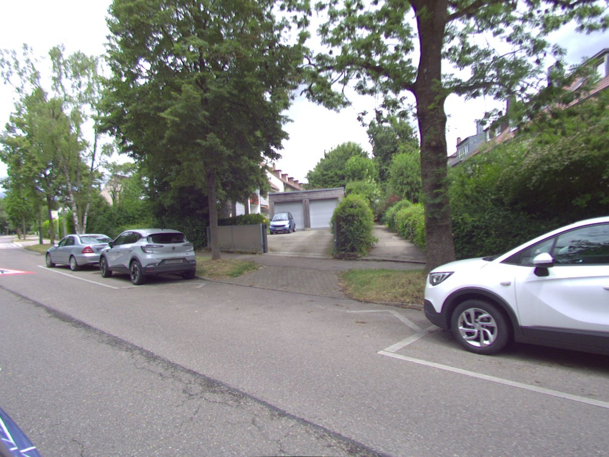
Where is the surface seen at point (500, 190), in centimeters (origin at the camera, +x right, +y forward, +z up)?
(570, 1114, 107)

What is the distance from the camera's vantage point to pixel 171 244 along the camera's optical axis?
35.6 feet

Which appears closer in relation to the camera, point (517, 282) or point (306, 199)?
point (517, 282)

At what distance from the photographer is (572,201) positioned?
10193mm

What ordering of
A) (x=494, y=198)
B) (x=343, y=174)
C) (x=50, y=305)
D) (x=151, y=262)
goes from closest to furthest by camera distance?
(x=50, y=305) < (x=151, y=262) < (x=494, y=198) < (x=343, y=174)

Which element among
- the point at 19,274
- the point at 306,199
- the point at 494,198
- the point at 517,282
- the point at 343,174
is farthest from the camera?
the point at 343,174

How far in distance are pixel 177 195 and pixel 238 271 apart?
30.6ft

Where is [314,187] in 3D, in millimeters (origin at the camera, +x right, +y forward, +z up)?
(981, 38153, 4033)

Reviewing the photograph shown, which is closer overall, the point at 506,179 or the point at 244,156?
the point at 506,179

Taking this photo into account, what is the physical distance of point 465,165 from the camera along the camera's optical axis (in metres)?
45.2

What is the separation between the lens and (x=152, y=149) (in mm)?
13088

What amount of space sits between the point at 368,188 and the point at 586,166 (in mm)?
24432

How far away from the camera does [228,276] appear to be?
11.7 meters

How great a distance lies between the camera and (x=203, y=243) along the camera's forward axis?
2078cm

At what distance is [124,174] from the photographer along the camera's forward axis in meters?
34.4

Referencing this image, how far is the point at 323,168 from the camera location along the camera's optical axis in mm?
39233

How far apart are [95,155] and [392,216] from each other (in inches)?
848

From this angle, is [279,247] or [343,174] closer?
[279,247]

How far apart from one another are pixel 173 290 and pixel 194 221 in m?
11.3

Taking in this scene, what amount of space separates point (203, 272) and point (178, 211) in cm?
839

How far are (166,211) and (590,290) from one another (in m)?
21.7

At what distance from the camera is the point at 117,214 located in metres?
31.1

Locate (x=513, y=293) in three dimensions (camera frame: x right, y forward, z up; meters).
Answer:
(2.27, 4.17, -0.68)
